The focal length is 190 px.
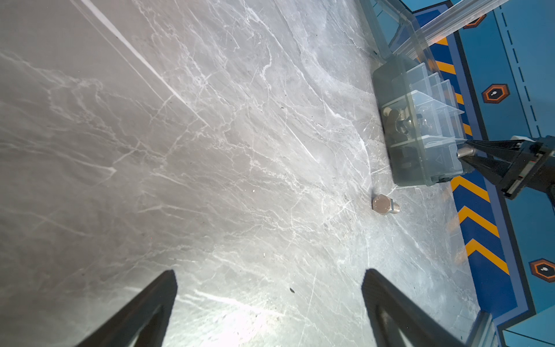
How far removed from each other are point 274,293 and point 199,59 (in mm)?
199

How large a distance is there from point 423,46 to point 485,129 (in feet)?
0.841

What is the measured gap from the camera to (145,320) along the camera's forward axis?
0.239 feet

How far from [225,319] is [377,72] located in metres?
0.389

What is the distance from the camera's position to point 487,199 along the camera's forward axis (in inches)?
19.65

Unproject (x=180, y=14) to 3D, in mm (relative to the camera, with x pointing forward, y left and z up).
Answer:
(163, 76, 122)

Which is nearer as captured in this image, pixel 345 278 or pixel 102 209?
pixel 102 209

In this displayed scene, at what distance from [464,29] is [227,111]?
728 millimetres

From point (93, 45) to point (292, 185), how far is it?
18.0 cm

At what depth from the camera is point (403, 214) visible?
32.3cm

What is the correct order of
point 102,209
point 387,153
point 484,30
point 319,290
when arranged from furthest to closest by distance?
point 484,30, point 387,153, point 319,290, point 102,209

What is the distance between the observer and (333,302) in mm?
204

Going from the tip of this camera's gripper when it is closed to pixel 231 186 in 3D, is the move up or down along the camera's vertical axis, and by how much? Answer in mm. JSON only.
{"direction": "up", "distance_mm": 38}

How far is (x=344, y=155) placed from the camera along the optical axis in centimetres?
25.9

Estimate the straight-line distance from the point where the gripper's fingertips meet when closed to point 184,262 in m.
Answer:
0.072

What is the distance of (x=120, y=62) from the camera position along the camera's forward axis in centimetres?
13.3

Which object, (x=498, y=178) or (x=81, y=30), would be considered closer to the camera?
(x=81, y=30)

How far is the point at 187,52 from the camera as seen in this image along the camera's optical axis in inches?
6.35

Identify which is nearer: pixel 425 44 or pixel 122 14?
pixel 122 14

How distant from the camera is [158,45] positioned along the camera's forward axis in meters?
0.149

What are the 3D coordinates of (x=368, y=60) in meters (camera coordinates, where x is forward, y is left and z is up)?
(0.346, -0.175, 0.182)

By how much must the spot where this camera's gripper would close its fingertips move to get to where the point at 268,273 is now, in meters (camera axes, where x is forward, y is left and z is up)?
(0.074, 0.001, -0.033)

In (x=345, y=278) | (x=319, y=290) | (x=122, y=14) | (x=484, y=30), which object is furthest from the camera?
(x=484, y=30)

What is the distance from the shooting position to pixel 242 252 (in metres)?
0.158

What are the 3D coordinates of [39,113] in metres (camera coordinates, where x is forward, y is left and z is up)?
(0.107, 0.128, 0.029)

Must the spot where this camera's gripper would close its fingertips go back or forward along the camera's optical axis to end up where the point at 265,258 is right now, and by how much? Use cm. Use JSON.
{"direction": "forward", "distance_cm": 7.5}

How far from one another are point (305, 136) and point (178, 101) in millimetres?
133
